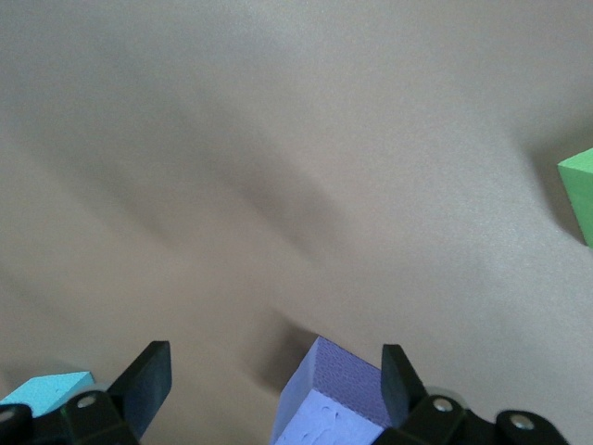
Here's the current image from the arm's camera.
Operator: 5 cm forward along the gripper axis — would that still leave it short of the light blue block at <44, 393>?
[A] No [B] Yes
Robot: [B] Yes
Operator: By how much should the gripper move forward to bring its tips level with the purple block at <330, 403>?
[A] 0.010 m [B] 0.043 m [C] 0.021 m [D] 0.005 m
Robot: [B] 0.043 m
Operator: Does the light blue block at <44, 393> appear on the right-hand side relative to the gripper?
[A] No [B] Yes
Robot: [A] No
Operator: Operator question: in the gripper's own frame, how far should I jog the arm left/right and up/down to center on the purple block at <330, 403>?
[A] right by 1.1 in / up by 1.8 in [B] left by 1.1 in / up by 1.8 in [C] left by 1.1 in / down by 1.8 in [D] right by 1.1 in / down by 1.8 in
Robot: [D] right by 1.1 in / down by 1.8 in
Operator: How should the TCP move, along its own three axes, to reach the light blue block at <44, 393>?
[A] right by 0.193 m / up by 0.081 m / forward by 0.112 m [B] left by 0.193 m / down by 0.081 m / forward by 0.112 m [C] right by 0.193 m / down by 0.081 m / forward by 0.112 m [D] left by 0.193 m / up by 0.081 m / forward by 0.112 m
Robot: [B] left by 0.193 m / down by 0.081 m / forward by 0.112 m
